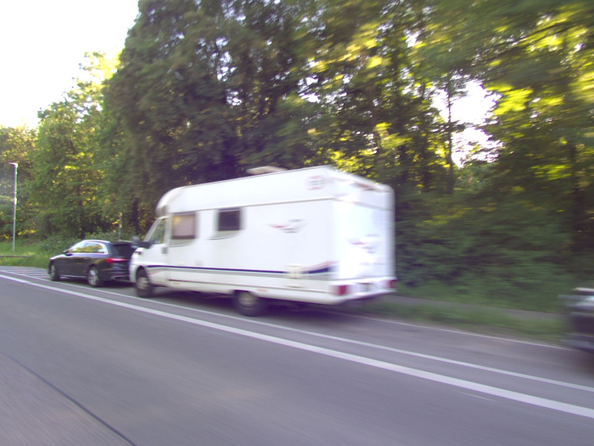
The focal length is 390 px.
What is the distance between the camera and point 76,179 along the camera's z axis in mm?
36490

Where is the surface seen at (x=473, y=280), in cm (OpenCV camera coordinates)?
(502, 160, 1149)

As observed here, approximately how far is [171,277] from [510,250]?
8.86 m

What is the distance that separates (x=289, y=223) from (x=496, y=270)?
7383 millimetres

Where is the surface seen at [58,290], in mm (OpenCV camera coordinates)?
(-6725, 1849, 10665)

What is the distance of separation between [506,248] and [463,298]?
171 centimetres

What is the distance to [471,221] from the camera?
13.9m

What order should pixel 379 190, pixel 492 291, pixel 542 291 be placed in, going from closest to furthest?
pixel 379 190
pixel 542 291
pixel 492 291

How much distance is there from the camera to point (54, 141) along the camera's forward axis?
103ft

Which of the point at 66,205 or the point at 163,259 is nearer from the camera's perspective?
the point at 163,259

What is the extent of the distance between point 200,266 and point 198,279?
26 centimetres

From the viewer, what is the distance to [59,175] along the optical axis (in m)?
32.0

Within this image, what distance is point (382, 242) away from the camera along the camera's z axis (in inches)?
308

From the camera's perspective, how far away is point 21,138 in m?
44.5

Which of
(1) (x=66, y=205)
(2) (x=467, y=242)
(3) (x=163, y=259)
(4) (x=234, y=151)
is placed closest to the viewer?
(3) (x=163, y=259)

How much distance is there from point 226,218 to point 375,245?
320 cm

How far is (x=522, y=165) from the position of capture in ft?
81.3

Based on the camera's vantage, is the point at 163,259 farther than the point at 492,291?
No

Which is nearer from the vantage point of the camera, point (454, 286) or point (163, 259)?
point (163, 259)

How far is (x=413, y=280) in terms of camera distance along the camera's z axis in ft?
39.7

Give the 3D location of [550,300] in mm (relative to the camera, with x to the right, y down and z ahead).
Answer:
(6100, 1805, 9815)

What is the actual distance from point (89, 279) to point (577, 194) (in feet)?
57.5

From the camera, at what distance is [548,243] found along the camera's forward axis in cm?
1076
